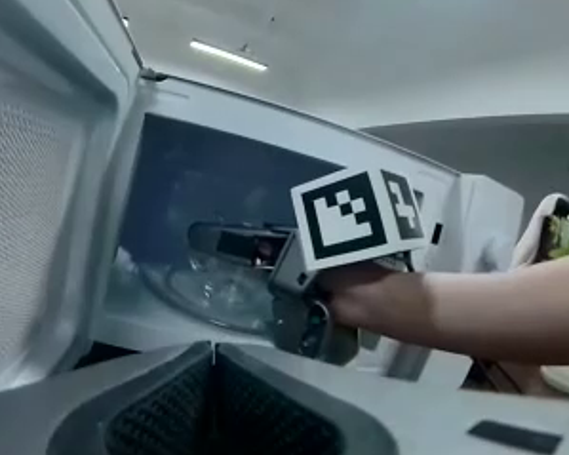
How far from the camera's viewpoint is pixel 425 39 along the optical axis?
10.055 feet

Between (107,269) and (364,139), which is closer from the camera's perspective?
(107,269)

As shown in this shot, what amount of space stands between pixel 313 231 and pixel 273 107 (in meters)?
0.107

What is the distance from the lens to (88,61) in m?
0.092

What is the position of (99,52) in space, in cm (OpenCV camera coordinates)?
(-8.2, -8.2, 10.0)

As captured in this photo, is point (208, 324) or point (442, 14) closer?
point (208, 324)

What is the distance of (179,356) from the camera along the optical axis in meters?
0.092

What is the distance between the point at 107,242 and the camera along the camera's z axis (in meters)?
0.197

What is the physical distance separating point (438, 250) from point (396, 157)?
116 millimetres

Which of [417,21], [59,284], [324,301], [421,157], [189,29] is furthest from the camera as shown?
[189,29]

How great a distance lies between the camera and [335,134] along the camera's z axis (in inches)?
9.92

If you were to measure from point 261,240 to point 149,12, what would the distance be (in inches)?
215.22

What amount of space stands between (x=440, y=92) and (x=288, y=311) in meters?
3.597

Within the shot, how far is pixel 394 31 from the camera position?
3.421m

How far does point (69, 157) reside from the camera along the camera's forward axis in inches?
4.83

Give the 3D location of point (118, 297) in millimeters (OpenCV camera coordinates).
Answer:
(-156, 72, 244)

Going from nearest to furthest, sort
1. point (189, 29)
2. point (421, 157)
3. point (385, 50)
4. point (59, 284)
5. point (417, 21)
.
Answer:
point (59, 284)
point (421, 157)
point (417, 21)
point (385, 50)
point (189, 29)

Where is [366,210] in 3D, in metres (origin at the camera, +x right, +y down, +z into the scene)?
(0.056, -0.011, 0.200)

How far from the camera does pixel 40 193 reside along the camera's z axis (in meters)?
0.103

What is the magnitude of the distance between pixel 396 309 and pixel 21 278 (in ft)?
0.819

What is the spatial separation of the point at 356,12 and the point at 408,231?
4.582m

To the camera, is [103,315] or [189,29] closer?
[103,315]

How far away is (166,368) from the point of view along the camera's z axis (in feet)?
0.270
